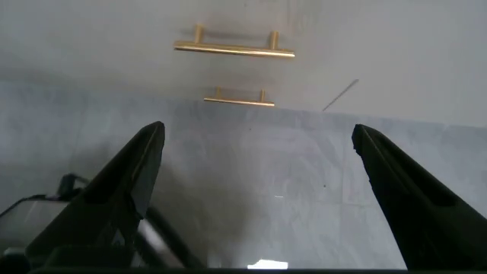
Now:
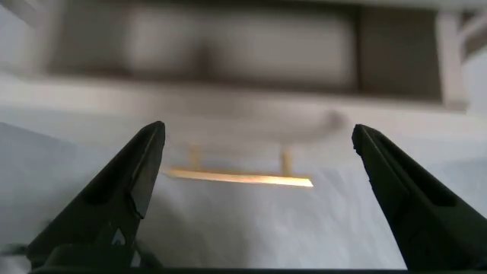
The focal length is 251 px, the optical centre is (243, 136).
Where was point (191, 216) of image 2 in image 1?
[193, 182]
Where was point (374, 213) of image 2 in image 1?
[365, 186]
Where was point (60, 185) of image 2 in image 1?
[74, 149]
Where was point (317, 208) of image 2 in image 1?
[312, 178]
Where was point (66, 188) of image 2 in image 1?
[79, 152]
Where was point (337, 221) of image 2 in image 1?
[330, 192]
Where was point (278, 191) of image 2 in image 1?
[275, 161]
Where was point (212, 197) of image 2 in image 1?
[213, 165]
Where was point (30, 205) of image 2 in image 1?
[47, 166]
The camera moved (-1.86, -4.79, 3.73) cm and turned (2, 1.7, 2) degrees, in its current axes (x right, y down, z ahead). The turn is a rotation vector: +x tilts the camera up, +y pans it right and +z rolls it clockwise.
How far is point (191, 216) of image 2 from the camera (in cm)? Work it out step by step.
In image 1: (193, 182)
Lens distortion: small
Without the rotation = (193, 182) rotated by (-2, -1.7, -2) degrees = (187, 193)
Shift in y = 193 − 216 = -23 px
Pixels from centre = 193 − 136 = 57 px
Depth = (focal length × move down − pixels from centre × move ahead) / shift = (251 × (-4.79) − 57 × 3.73) / (-23) = (-1202.29 − 212.61) / (-23) = -1414.9 / (-23) = 61.5 cm
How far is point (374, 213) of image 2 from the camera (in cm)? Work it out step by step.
In image 1: (365, 186)
Lens distortion: small
Without the rotation = (365, 186) rotated by (-2, -1.7, -2) degrees = (359, 190)
Shift in y = 190 − 213 = -23 px
Pixels from centre = 190 − 136 = 54 px
Depth = (focal length × move down − pixels from centre × move ahead) / shift = (251 × (-4.79) − 54 × 3.73) / (-23) = (-1202.29 − 201.42) / (-23) = -1403.71 / (-23) = 61.0 cm
